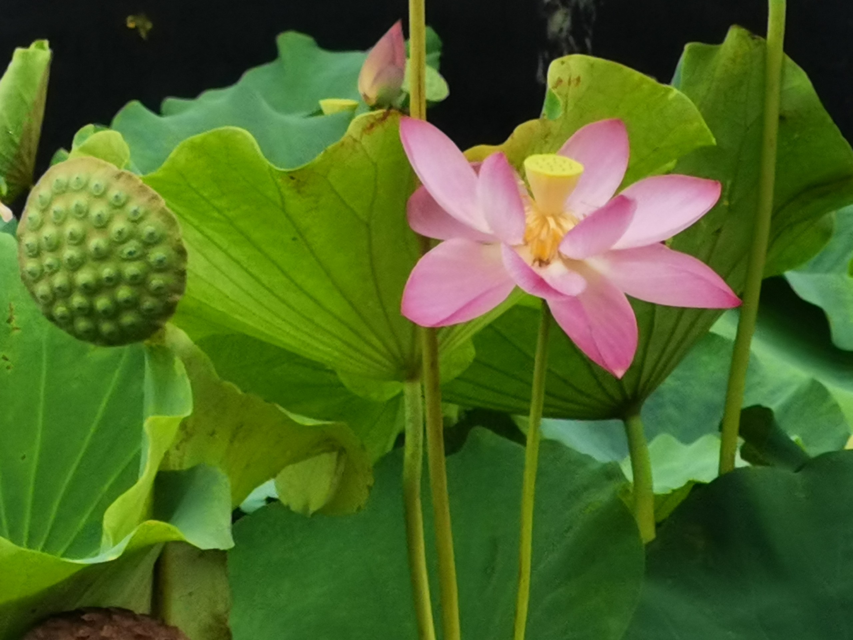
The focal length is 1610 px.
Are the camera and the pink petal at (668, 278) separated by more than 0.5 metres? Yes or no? yes
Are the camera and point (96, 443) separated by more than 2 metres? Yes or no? no
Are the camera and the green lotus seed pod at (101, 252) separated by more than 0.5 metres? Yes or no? yes
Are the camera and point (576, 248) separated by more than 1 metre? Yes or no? no
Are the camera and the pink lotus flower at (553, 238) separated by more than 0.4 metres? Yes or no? yes
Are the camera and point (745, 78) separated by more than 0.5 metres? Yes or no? yes
